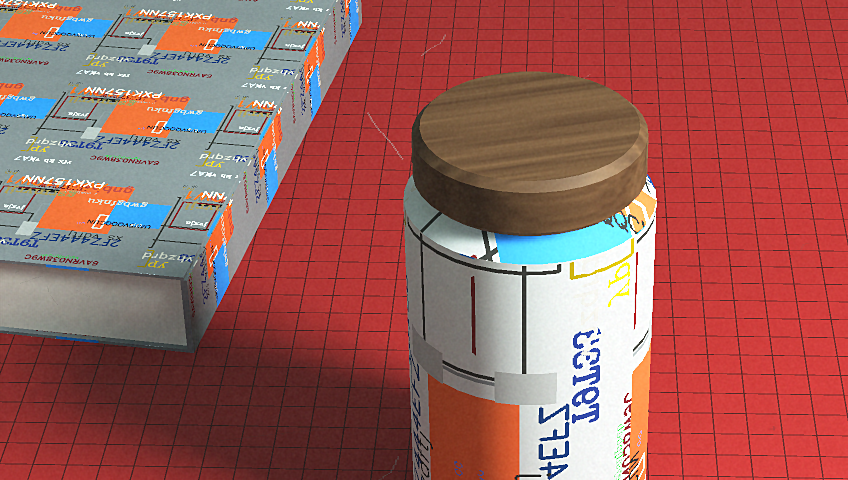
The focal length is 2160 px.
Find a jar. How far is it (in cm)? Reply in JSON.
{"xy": [529, 281], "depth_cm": 50.5}
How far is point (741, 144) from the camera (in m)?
0.738
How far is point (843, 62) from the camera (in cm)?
78.6
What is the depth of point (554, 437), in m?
0.530
